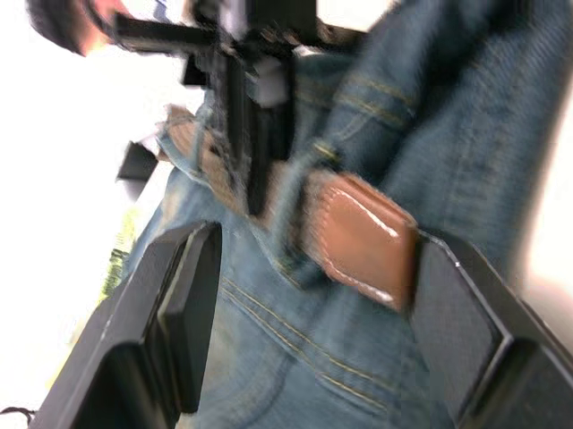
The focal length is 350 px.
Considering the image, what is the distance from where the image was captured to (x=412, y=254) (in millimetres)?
89

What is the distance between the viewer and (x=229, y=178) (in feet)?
0.60

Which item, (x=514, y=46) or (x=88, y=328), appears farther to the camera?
(x=514, y=46)

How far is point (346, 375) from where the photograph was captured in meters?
0.11

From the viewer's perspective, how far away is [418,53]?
12.1 centimetres

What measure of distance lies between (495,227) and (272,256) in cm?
8.8

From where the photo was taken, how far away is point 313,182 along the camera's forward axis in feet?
0.41

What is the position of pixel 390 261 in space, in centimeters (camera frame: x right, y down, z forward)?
(2.7, 1.2, 8.8)

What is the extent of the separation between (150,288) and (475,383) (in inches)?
2.50

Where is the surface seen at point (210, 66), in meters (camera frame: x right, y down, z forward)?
(-0.037, -0.074, 0.174)

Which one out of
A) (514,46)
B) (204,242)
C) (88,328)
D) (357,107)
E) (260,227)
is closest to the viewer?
(88,328)

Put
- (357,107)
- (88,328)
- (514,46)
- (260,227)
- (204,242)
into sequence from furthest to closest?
(260,227) → (357,107) → (514,46) → (204,242) → (88,328)

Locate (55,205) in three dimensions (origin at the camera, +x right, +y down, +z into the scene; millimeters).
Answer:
(-530, -21, 807)

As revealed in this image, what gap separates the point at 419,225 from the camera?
0.10m

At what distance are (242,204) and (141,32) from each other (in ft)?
0.30

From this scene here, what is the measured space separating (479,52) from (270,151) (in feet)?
0.30

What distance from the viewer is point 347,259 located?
0.10 m

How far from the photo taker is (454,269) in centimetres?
7.2

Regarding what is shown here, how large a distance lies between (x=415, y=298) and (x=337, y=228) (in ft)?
0.09

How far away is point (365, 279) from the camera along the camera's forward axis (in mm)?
92

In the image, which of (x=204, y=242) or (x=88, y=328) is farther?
(x=204, y=242)

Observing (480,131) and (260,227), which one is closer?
(480,131)

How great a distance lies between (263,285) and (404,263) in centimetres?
10.0
